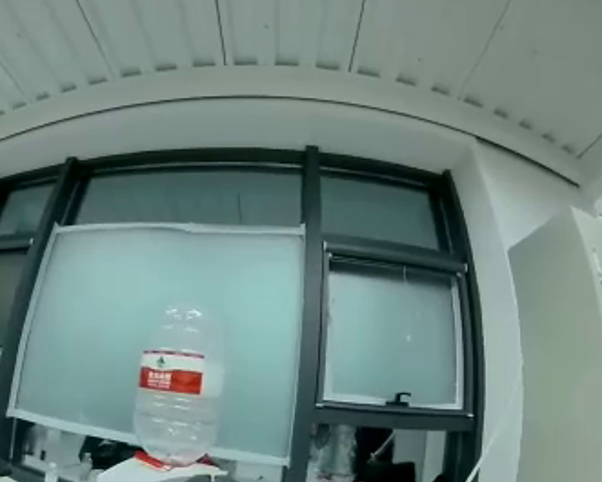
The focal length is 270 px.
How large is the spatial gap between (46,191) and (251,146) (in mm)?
1589

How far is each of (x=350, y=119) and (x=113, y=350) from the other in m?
1.793

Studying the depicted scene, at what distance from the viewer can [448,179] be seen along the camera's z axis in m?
1.864

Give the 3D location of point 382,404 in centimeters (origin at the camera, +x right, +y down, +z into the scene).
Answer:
(40.9, 69.9, 112.1)

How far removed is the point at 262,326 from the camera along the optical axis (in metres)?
1.277

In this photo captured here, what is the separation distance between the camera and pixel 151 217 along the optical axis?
159.0 cm

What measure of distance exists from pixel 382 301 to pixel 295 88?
125.8 cm

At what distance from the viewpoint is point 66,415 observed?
2.808 feet

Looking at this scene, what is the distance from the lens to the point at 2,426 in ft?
2.202

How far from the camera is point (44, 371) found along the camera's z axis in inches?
37.06

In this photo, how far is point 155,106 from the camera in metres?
1.529

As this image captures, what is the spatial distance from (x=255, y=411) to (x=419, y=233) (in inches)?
55.30

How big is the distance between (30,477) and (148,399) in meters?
1.243

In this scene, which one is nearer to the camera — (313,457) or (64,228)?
(313,457)

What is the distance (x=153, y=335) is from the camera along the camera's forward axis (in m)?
0.602

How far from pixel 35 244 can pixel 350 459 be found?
2227 millimetres

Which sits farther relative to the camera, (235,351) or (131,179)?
(131,179)

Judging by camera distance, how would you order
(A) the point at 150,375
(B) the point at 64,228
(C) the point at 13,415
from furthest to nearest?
1. (B) the point at 64,228
2. (C) the point at 13,415
3. (A) the point at 150,375

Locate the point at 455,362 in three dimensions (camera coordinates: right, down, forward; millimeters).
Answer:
(841, 566, 1336)

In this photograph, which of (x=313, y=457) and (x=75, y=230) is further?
(x=75, y=230)

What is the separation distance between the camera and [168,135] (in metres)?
1.662

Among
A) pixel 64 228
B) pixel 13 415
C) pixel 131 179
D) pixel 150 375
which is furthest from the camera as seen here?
pixel 131 179

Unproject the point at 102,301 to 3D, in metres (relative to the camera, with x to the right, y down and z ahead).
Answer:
(-1.047, 0.264, 1.204)
